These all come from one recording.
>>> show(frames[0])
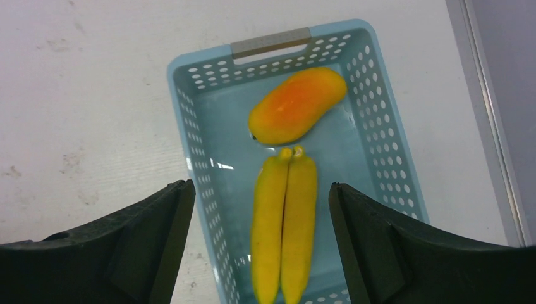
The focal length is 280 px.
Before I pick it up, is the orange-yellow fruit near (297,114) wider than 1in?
Yes
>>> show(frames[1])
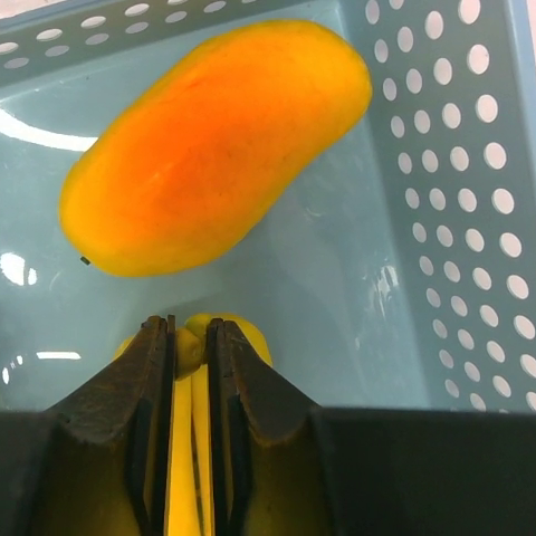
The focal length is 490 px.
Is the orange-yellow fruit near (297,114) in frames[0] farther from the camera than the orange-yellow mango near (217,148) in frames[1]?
Yes
